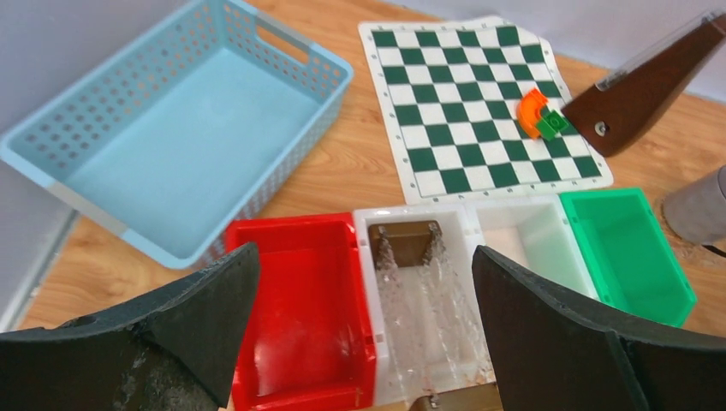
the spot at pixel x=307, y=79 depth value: 0.48 m
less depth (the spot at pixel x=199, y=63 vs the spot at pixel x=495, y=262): the spot at pixel x=495, y=262
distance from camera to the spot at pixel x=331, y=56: 0.44 m
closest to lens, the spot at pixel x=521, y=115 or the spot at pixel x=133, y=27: the spot at pixel x=133, y=27
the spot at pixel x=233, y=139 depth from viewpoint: 0.46 m
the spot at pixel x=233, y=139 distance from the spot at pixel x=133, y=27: 0.21 m
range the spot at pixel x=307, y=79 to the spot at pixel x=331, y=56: 0.06 m
